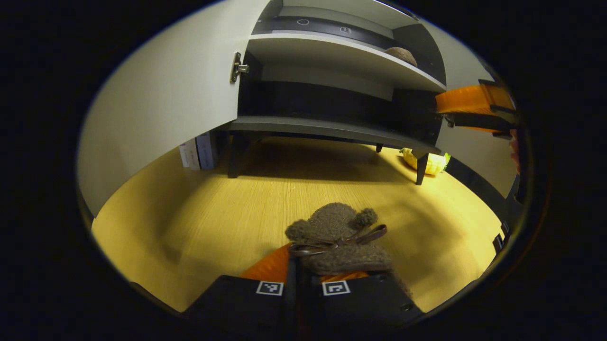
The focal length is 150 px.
The distance from the camera to point (198, 122) is 4.9 in.
Comparing point (365, 240) and point (271, 97), the smaller distance from the camera belongs to point (365, 240).
The actual distance between point (271, 97) and point (423, 114) is close to 19.5 in.
